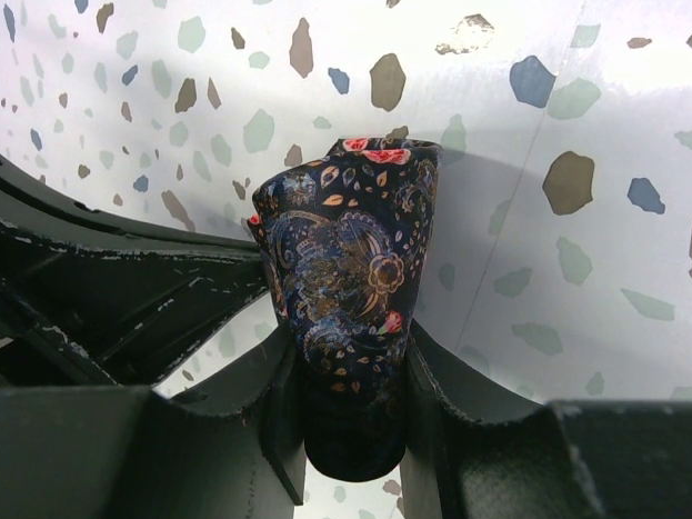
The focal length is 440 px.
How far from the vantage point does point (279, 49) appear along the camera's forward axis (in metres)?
0.178

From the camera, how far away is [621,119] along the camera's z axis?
0.394 ft

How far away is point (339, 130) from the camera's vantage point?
6.75 inches

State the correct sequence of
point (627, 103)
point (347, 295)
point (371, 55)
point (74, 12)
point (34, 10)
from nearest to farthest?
point (347, 295), point (627, 103), point (371, 55), point (74, 12), point (34, 10)

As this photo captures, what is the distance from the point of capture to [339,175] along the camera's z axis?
90 mm

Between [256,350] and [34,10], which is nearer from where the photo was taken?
[256,350]

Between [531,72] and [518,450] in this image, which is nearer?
[518,450]

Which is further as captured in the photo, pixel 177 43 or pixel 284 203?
pixel 177 43

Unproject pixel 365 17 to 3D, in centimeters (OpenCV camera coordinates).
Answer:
(0.7, -8.6, 15.4)

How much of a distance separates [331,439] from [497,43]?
12.3 cm

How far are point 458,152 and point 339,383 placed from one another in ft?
0.301

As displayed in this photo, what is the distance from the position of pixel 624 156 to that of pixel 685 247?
3.1 centimetres

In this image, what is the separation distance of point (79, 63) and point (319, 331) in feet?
0.844

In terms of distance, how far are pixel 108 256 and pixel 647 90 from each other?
17.3 centimetres

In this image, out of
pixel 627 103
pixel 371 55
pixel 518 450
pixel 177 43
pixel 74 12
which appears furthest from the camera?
pixel 74 12

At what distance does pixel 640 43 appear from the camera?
0.114 meters

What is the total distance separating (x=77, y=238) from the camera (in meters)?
0.147

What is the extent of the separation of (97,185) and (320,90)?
7.20 inches

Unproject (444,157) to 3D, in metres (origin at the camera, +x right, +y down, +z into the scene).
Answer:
(0.034, -0.035, 0.151)

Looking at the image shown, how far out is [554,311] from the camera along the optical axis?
142 mm

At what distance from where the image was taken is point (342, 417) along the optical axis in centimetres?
9.7

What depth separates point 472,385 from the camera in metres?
0.081

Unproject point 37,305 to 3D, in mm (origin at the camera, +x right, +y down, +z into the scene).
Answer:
(-100, 15, 142)
